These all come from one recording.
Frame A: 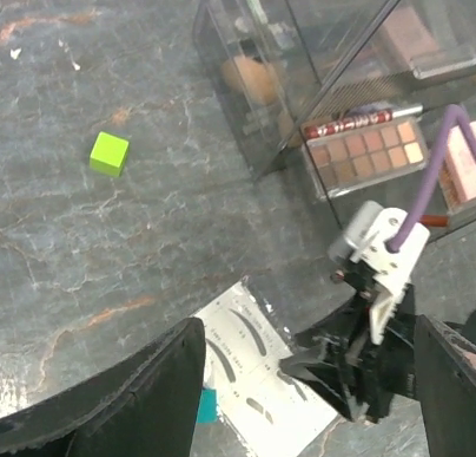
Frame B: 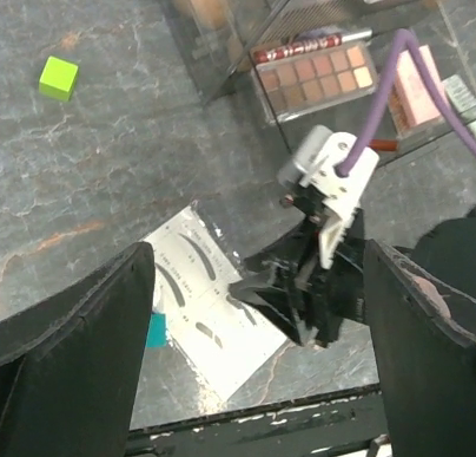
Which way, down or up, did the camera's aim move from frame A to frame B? down
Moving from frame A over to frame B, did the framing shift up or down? down
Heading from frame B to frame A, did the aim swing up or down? up
